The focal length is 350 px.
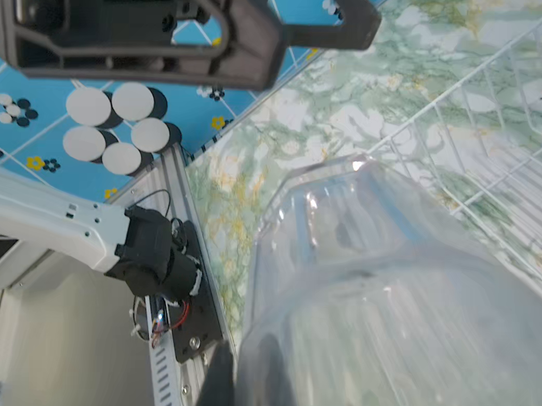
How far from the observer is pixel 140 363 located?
511 mm

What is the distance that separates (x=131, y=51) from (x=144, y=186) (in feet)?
2.168

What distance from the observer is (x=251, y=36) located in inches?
3.05

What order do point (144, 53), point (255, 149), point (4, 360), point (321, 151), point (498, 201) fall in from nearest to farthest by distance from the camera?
1. point (144, 53)
2. point (498, 201)
3. point (321, 151)
4. point (255, 149)
5. point (4, 360)

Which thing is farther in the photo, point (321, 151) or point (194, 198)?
point (194, 198)

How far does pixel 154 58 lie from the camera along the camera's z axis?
0.089 m

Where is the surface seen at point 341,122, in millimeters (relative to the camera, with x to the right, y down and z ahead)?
(106, -118, 534)

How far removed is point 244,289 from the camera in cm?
48.4

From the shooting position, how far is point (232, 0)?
0.246 feet

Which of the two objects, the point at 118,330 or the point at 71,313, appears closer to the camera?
the point at 118,330

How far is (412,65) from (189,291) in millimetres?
447

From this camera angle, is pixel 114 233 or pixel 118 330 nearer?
pixel 114 233

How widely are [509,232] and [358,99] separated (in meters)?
0.263

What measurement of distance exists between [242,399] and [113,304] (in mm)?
583

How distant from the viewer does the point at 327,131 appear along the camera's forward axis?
53.8 cm

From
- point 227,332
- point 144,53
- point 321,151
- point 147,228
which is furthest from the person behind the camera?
point 321,151

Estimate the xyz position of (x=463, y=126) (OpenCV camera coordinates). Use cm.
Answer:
(23.0, -9.0, 43.7)

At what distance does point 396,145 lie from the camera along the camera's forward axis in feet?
1.521

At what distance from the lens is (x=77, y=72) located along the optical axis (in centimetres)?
9.5

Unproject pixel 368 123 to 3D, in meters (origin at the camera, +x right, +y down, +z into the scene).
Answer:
(0.138, -0.110, 0.508)

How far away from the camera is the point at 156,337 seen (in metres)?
0.508

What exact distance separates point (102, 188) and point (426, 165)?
63.4 cm

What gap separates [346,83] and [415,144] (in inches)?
6.60
